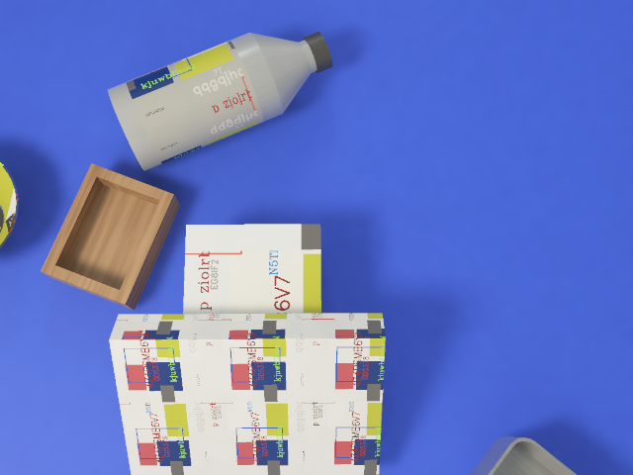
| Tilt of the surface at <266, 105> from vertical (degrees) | 24 |
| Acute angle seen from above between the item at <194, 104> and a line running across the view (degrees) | 24 |
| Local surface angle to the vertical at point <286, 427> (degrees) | 47 |
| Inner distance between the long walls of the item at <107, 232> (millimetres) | 53 |
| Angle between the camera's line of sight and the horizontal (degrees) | 77 |
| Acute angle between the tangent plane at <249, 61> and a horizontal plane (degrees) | 2 |
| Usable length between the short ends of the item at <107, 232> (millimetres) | 75 |
